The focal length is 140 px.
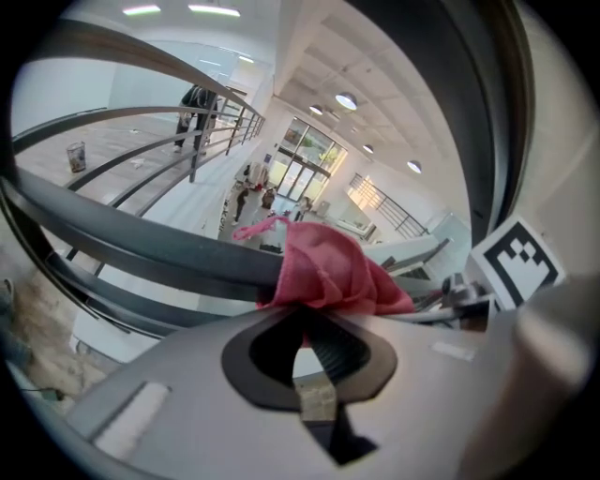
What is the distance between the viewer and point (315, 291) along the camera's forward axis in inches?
3.99

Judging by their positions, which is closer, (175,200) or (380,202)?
(175,200)

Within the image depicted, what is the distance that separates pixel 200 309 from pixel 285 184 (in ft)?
22.314

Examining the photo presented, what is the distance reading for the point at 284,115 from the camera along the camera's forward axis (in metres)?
5.116

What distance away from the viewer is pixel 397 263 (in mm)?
3197

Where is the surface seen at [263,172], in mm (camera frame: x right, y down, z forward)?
(-1762, -2860, 6348)

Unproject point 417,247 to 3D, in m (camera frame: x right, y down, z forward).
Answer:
(3.047, 0.413, 3.014)

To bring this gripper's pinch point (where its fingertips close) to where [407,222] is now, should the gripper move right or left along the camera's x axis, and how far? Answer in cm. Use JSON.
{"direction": "right", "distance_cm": 399.5}

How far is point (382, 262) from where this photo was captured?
2974mm

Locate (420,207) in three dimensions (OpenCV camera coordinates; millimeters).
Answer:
(4440, -873, 4222)

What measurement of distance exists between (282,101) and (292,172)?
3.473 metres

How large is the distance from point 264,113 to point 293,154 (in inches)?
92.30

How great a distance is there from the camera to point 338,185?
25.866ft

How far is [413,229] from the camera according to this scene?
4.255m

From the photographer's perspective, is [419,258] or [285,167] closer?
[419,258]

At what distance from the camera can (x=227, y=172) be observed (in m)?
1.560

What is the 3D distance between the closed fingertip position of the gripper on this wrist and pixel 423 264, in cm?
526.9

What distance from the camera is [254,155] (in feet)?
19.442

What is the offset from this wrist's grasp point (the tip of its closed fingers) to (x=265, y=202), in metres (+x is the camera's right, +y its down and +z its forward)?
(-1.314, -1.156, 5.017)

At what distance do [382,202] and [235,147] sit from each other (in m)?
5.840

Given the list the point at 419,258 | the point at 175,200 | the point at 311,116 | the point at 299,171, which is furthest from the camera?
the point at 299,171

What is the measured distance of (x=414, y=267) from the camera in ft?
11.795

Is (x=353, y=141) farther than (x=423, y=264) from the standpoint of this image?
Yes

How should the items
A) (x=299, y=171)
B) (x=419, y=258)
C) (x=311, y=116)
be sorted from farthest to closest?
(x=299, y=171) → (x=311, y=116) → (x=419, y=258)

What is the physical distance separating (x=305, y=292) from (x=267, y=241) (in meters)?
4.858

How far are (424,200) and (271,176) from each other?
6969 millimetres

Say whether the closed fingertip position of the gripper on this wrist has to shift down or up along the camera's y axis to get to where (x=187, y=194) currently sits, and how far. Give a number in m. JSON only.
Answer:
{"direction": "up", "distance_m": 0.343}
